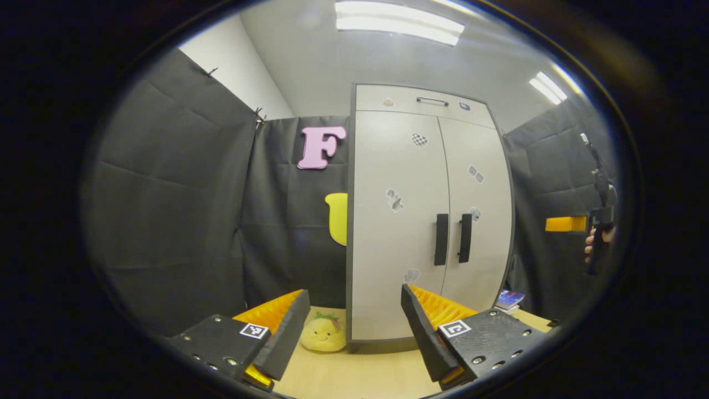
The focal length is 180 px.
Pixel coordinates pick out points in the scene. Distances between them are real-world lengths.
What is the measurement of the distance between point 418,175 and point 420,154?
8.4 centimetres

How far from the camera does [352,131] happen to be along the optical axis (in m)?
0.542

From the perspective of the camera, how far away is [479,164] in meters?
0.528

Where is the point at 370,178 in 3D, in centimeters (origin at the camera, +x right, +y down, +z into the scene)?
(5.2, -7.7, 52.8)

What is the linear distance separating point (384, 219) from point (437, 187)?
210mm

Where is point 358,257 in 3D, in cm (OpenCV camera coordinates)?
(1.5, 19.1, 50.6)

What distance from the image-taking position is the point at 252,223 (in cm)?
91.4

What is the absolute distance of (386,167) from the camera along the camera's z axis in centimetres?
53.2

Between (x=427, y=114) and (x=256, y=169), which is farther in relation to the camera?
(x=256, y=169)

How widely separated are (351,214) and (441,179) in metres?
0.322

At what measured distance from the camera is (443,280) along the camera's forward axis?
1.636ft

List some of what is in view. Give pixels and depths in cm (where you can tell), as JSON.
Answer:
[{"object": "wooden floor", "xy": [354, 377]}, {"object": "pale grey shoe cabinet", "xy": [426, 221], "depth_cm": 51.6}, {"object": "handle", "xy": [432, 101], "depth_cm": 56.1}, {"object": "yellow plush toy", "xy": [323, 334]}]

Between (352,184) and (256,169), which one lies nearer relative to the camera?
(352,184)

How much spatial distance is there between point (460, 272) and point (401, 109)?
0.697 m

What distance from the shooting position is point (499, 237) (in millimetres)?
507

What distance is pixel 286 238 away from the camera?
91.6cm

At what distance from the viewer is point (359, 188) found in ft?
1.719

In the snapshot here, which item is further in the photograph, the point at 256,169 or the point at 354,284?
the point at 256,169
